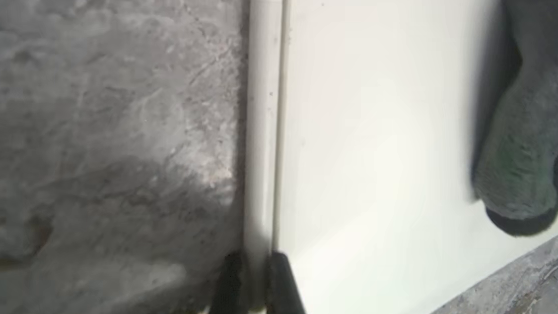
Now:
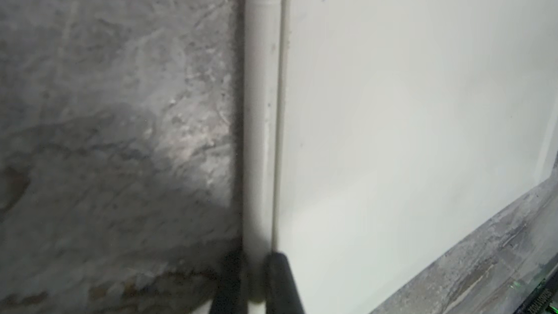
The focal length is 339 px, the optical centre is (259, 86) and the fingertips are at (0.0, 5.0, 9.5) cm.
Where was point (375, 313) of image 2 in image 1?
out of view
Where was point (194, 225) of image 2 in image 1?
[201, 264]
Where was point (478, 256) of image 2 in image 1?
[516, 290]
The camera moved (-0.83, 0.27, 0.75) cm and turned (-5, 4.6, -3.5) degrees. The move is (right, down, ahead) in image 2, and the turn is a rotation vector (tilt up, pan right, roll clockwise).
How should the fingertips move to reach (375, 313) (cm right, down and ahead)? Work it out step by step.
In image 1: out of view, so can't triangulate
Estimated depth ~ 14.9 cm
Right of the camera ~ 5.1 cm
Down from the camera ~ 9.4 cm
Offset = (right, down, depth) - fingertips = (5.1, 9.4, 14.9) - (0.0, 5.0, 9.5) = (5.1, 4.4, 5.4) cm
Would closing now pinch that exact spot? no
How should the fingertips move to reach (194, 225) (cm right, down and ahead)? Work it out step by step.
In image 1: (201, 264)
Lens distortion: small
With the camera's turn undone = (201, 264) rotated by (5, -4.6, 3.5) degrees = (166, 226)
Shift in x = 166 - 194 = -28 px
Pixels from centre = 166 - 259 = -93 px
Depth = (focal length * move right - pixels from centre * move ahead) / shift = (339 * (-0.83) - (-93) * 0.75) / (-28) = (-281.37 - (-69.75)) / (-28) = -211.62 / (-28) = 7.6 cm
Right of the camera ~ -1.4 cm
Down from the camera ~ 2.9 cm
Offset = (right, down, depth) - fingertips = (-1.4, 2.9, 7.6) - (0.0, 5.0, 9.5) = (-1.4, -2.1, -1.9) cm
Would closing now pinch that exact spot? no
